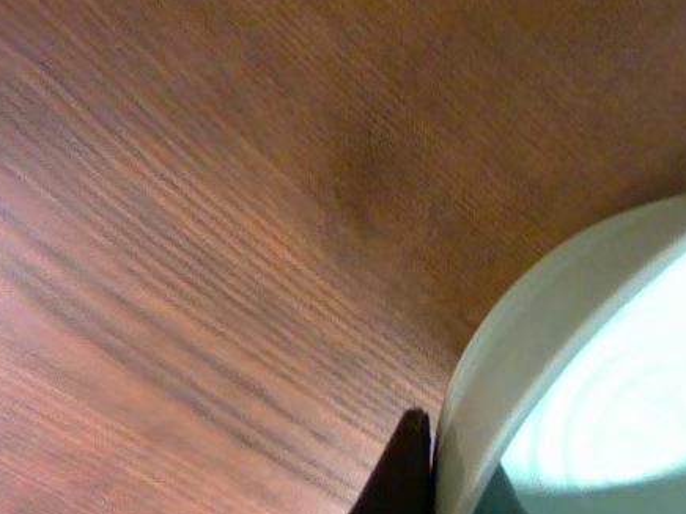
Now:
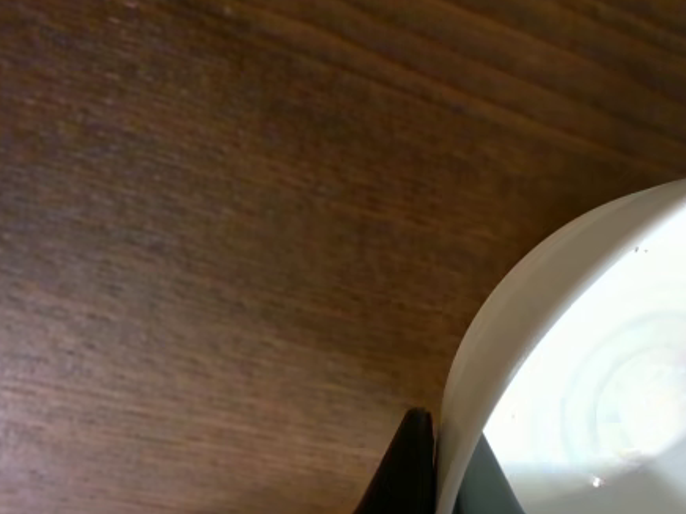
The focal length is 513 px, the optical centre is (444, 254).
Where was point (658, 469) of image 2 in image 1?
out of view
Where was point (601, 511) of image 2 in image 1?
out of view
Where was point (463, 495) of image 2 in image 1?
on the gripper
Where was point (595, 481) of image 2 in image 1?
out of view
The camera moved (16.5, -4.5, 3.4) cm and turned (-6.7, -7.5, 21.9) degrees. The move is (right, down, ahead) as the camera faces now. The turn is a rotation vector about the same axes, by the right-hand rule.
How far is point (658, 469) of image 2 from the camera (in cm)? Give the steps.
In image 1: out of view, so can't triangulate
Depth by eye ≈ 12.4 cm
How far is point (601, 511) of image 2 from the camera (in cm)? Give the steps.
In image 1: out of view, so can't triangulate
Depth by eye ≈ 12.3 cm
